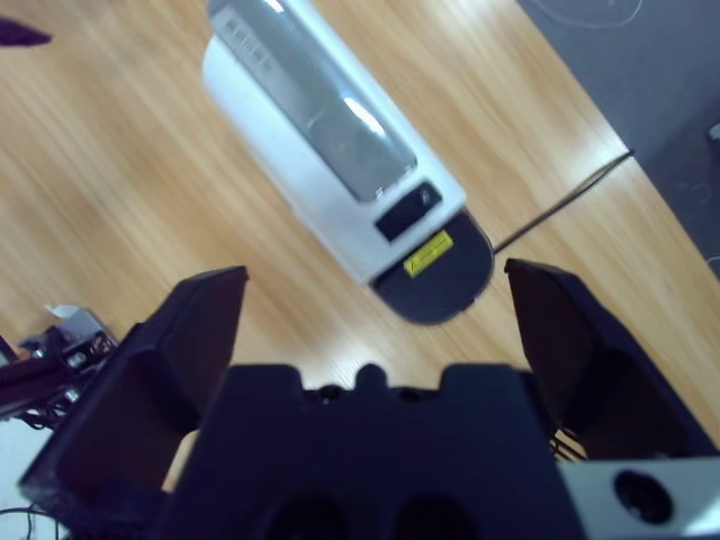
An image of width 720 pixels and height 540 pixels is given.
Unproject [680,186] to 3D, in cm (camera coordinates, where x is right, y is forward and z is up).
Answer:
(124.0, 130.4, 39.9)

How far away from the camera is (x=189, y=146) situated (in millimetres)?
416

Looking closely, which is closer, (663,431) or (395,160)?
(663,431)

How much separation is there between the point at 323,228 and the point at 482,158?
298 mm

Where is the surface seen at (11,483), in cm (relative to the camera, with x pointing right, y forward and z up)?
(-45.4, 39.6, -25.1)

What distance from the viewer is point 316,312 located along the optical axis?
1.422 feet

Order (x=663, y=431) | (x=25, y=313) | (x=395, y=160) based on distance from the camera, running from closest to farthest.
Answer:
(x=663, y=431) < (x=395, y=160) < (x=25, y=313)

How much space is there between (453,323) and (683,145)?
155.3cm

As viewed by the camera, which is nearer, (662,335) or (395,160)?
(395,160)

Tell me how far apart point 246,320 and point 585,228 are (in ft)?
1.559

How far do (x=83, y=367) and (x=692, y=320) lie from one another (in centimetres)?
80.7

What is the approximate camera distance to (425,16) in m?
0.440

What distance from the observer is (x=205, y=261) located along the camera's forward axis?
1.376 ft

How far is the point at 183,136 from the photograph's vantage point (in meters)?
0.415

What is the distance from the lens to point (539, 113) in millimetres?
456

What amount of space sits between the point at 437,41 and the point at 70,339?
23.41 inches

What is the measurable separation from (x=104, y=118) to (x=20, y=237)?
0.179m

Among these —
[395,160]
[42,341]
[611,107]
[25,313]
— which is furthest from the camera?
[611,107]

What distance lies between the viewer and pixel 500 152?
0.453m

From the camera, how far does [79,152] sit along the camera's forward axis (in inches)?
15.86

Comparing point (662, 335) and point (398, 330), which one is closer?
point (398, 330)

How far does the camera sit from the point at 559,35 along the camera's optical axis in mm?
1247

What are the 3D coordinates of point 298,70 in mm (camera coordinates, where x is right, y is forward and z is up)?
(-46, 215, 139)
